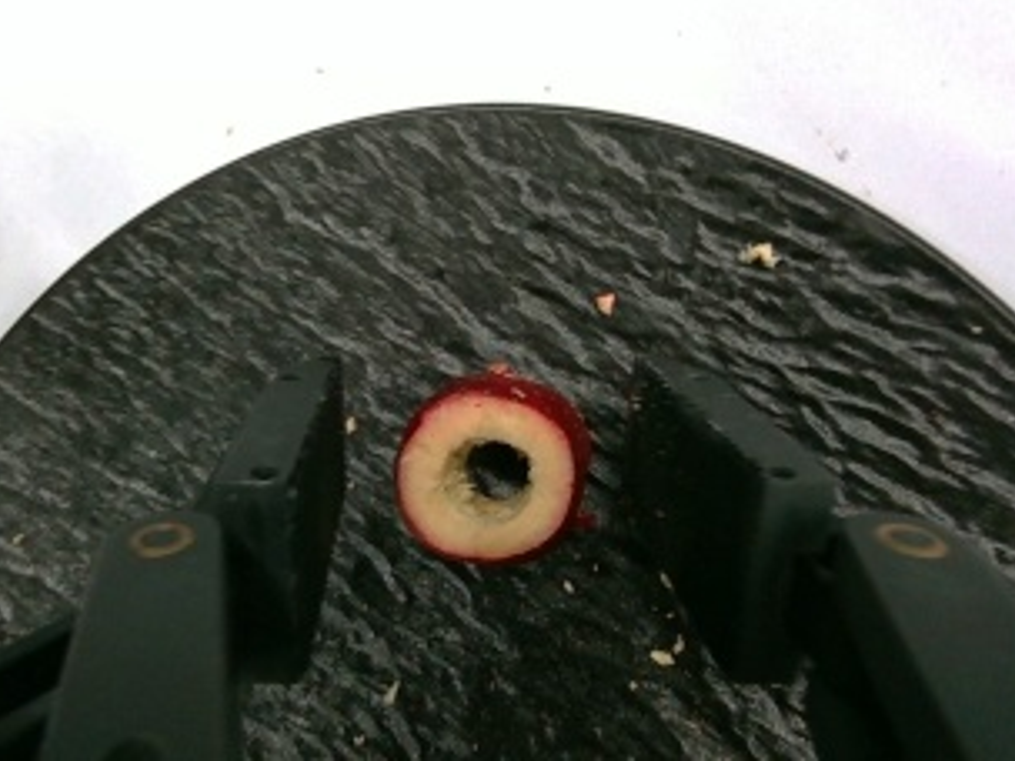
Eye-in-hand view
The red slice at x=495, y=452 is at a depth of 11.2 centimetres.
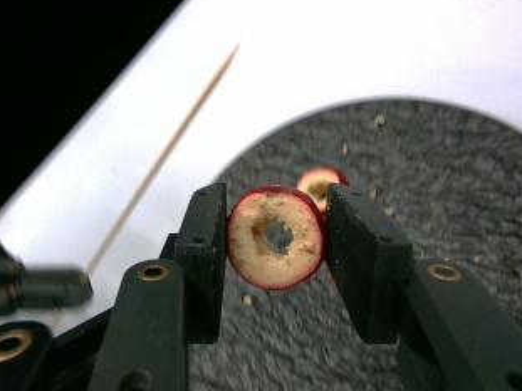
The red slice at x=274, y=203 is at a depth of 8.4 centimetres.
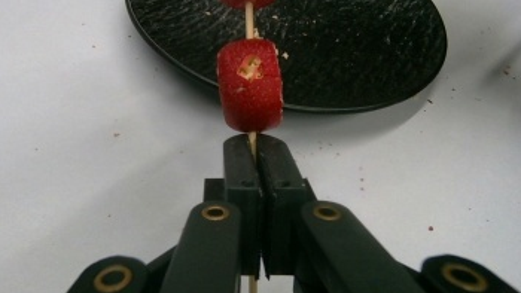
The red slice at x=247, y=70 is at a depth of 8.6 centimetres.
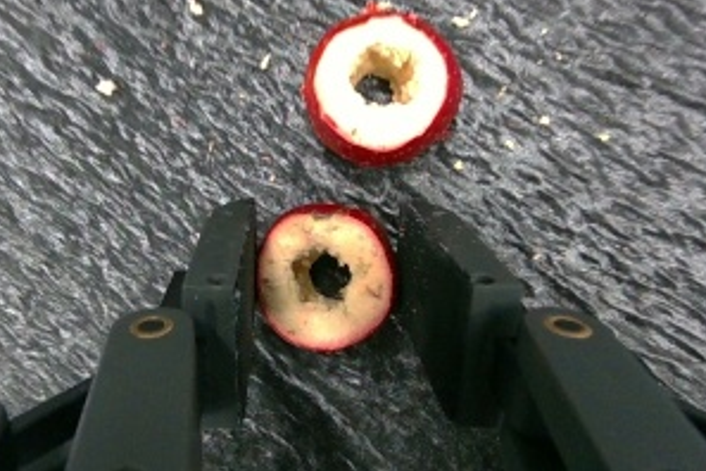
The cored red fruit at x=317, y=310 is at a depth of 8.3 centimetres.
